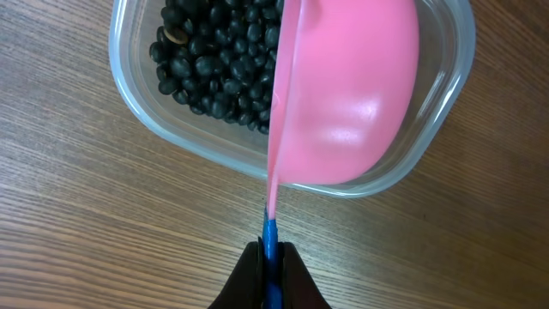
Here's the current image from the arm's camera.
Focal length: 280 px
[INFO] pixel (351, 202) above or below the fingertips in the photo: above
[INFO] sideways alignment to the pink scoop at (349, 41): right: 23 millimetres
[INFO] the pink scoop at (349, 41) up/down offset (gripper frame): up: 67 millimetres
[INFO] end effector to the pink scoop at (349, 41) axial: 18 millimetres
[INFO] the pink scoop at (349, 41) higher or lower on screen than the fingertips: higher
